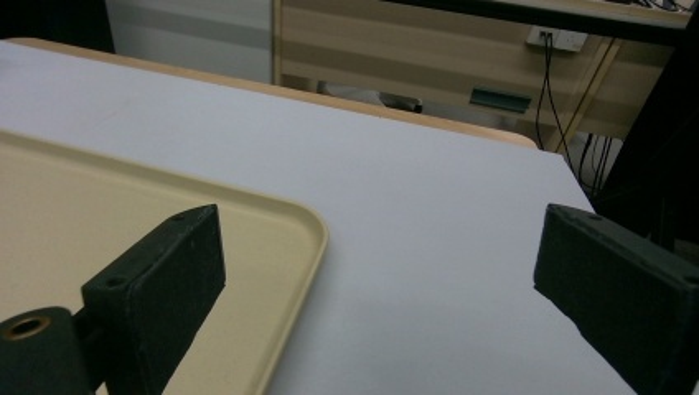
- Nearer to camera: the spot at column 450, row 137, or the spot at column 131, row 290?
(A) the spot at column 131, row 290 (B) the spot at column 450, row 137
- (A) the spot at column 131, row 290
- Tell which is farther away: the spot at column 409, row 267 or the spot at column 98, row 153.
(A) the spot at column 98, row 153 (B) the spot at column 409, row 267
- (A) the spot at column 98, row 153
- Which has the lower depth value, the spot at column 338, row 117 or the spot at column 164, row 170?
(A) the spot at column 164, row 170 (B) the spot at column 338, row 117
- (A) the spot at column 164, row 170
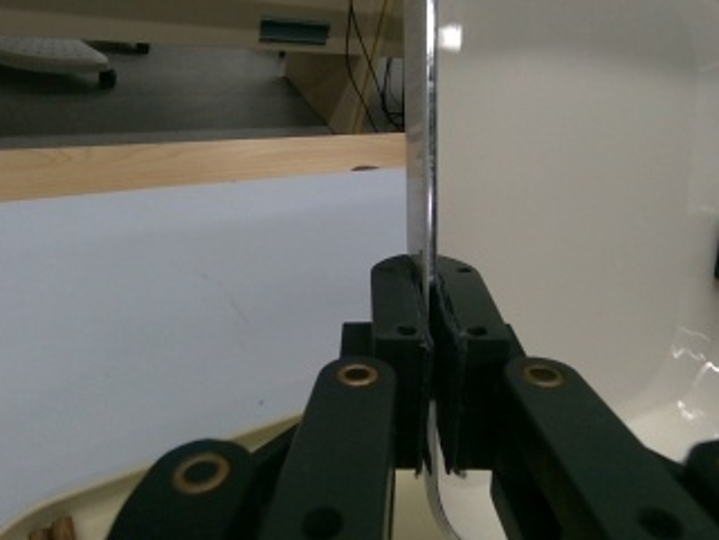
- Nearer to camera: the spot at column 203, row 406, or the spot at column 520, row 392?
(A) the spot at column 520, row 392 (B) the spot at column 203, row 406
- (A) the spot at column 520, row 392
- Tell which is farther away: the spot at column 23, row 376 or the spot at column 517, row 129.
(A) the spot at column 23, row 376 (B) the spot at column 517, row 129
- (A) the spot at column 23, row 376
- Which has the lower depth value, the spot at column 347, row 122 or the spot at column 502, row 255?
(A) the spot at column 502, row 255 (B) the spot at column 347, row 122
- (A) the spot at column 502, row 255
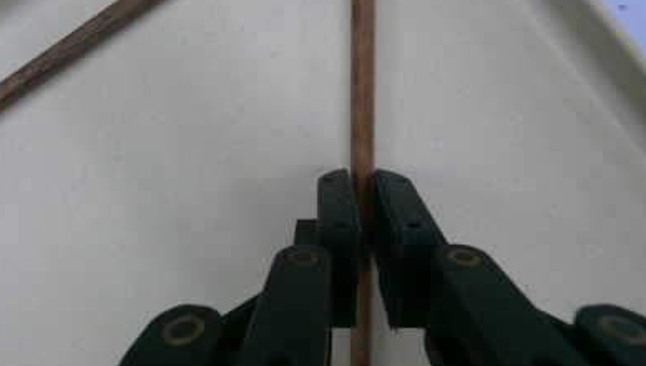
- Nearer to camera: the spot at column 336, row 360, or the spot at column 176, row 195?
(A) the spot at column 336, row 360 (B) the spot at column 176, row 195
- (A) the spot at column 336, row 360
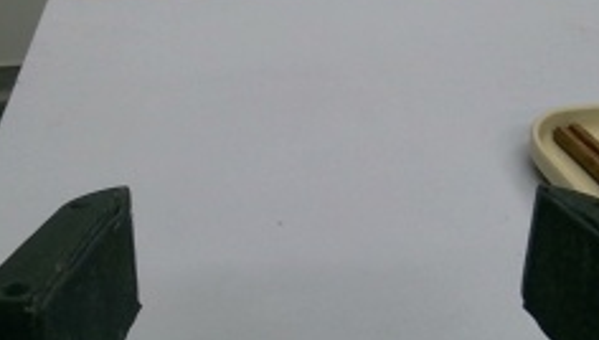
- Nearer to camera: the spot at column 257, row 181, or the spot at column 420, row 323?
(A) the spot at column 420, row 323 (B) the spot at column 257, row 181
- (A) the spot at column 420, row 323
